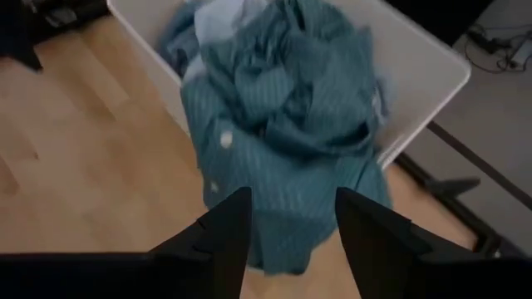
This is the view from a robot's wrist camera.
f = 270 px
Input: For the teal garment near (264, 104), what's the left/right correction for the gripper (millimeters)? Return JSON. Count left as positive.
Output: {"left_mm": 15}
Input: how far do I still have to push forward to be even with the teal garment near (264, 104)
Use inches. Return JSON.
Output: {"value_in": 7.7}
